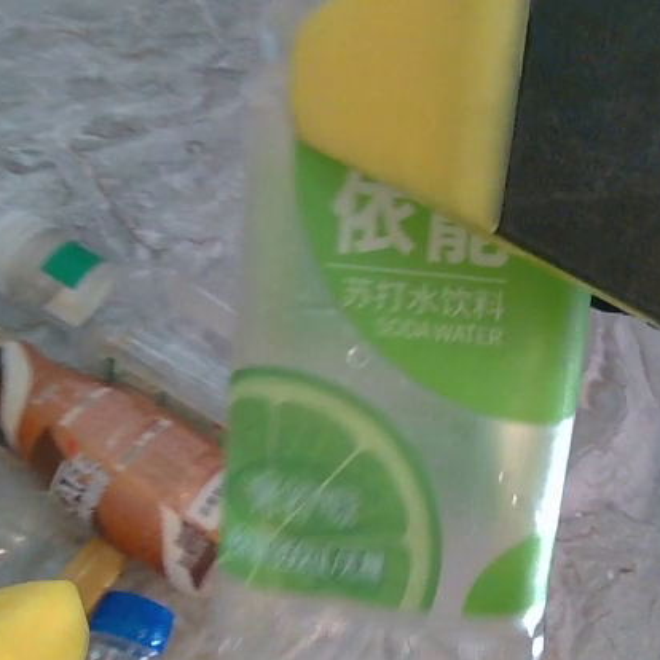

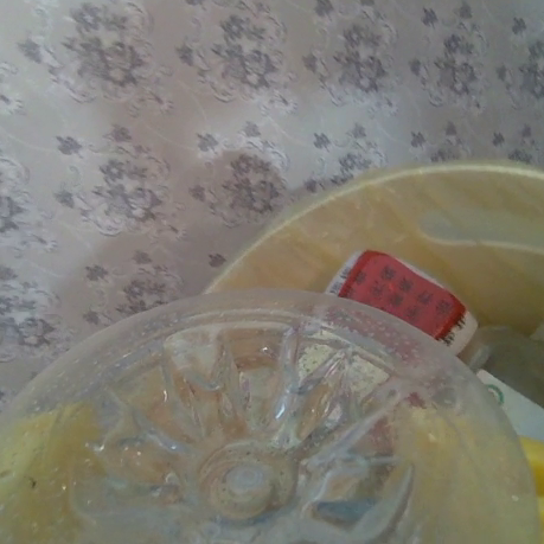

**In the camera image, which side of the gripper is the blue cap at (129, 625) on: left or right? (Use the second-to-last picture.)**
Left

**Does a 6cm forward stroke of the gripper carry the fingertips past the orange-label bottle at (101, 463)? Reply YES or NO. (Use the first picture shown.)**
NO

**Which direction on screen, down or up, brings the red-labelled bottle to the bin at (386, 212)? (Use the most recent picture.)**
Up

